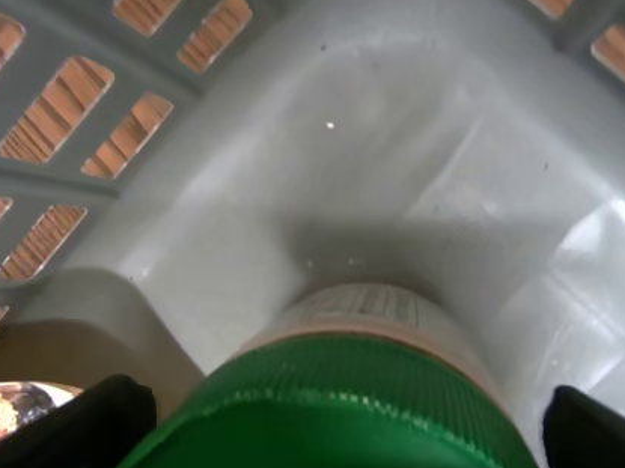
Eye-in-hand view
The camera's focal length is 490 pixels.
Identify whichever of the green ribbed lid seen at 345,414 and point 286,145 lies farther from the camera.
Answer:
point 286,145
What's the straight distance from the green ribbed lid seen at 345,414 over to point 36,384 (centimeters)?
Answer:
11.6 cm
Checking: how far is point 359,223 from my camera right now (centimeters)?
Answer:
13.9 cm
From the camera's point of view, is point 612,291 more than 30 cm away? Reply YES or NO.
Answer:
NO
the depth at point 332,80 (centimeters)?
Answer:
13.8 cm
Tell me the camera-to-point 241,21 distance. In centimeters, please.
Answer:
12.7 cm
